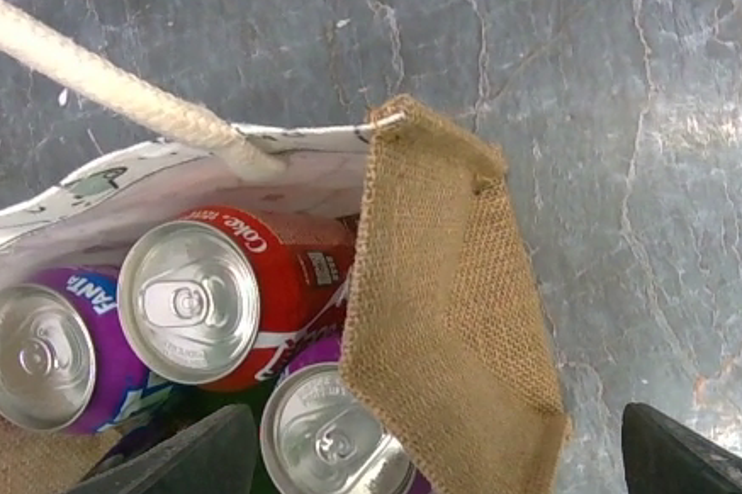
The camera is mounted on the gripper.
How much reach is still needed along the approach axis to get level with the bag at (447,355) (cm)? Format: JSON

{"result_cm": 5.0}

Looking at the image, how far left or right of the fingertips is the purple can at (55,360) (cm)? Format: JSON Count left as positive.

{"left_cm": 13.6}

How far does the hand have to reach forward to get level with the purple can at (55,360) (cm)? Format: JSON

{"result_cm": 6.1}

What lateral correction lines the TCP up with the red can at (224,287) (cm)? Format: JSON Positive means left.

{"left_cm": 6.8}

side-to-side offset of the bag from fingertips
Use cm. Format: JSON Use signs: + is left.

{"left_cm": -0.4}

